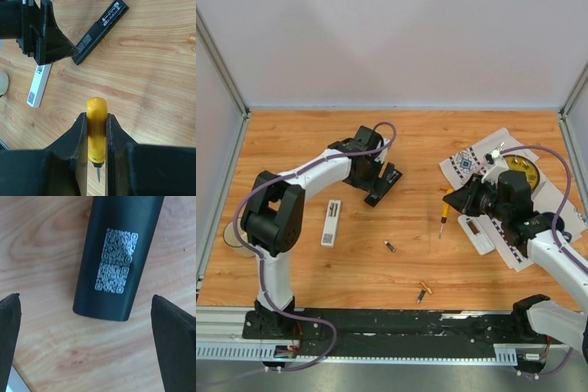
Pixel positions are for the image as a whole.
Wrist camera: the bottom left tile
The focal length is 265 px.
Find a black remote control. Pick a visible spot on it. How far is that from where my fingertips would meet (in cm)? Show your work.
Where the fingertips would meet: pixel (85, 299), depth: about 14.9 cm
Black remote control: pixel (117, 247), depth: about 15.6 cm
Ahead = object depth - fingertip depth = 15.6 - 14.9 = 0.7 cm
Right of the fingertips: about 1.9 cm
Down from the fingertips: about -2.9 cm
Total distance = sqrt(ahead^2 + right^2 + down^2) = sqrt(0.7^2 + 1.9^2 + (-2.9)^2) = 3.5 cm
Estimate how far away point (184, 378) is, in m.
0.098
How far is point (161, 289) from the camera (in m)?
0.186
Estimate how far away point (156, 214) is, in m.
0.149
